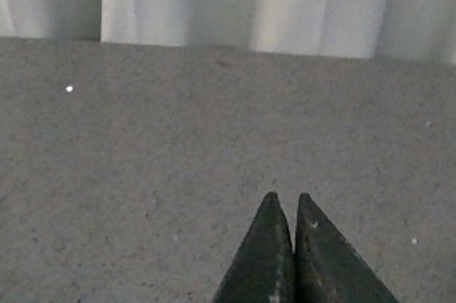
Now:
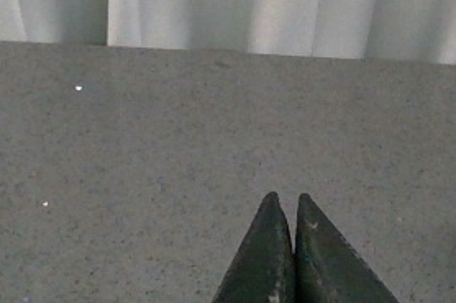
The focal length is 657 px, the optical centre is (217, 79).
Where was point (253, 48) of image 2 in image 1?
[256, 46]
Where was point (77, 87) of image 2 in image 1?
[68, 88]
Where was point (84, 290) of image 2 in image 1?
out of view
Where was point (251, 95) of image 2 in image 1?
[254, 98]
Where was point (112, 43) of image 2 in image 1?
[106, 39]
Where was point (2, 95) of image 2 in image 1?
out of view
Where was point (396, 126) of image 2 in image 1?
[408, 135]
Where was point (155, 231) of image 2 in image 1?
[148, 253]
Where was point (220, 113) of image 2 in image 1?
[220, 118]
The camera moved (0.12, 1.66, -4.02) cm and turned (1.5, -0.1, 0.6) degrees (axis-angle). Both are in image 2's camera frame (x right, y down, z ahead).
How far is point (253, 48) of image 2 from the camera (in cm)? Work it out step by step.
In image 1: (256, 46)
Lens distortion: small
With the camera's turn undone = (256, 46) rotated by (-1.5, 0.1, -0.6) degrees = (257, 63)
Disparity in y = 63 - 48 = 15 px
Pixels from centre = 63 - 79 = -16 px
Depth = (focal length × move down - pixels from centre × move ahead) / disparity = (657 × 1.66 - (-16) × (-4.02)) / 15 = (1090.62 - 64.32) / 15 = 1026.3 / 15 = 68.4 cm
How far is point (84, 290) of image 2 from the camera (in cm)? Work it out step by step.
In image 1: out of view, so can't triangulate
Depth by eye ≈ 41.0 cm
